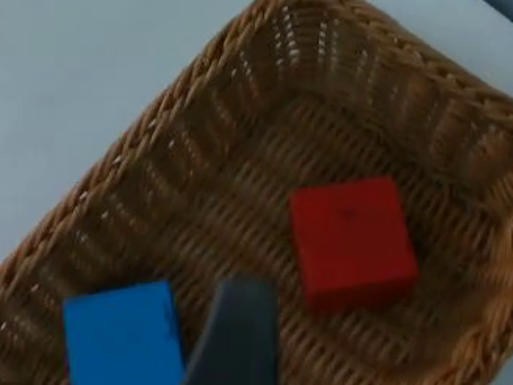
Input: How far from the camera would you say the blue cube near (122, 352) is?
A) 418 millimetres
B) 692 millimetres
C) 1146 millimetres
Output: A)
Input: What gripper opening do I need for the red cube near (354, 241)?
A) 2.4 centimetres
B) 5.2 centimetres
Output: B)
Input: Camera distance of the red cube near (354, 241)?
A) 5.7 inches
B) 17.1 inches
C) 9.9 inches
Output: B)
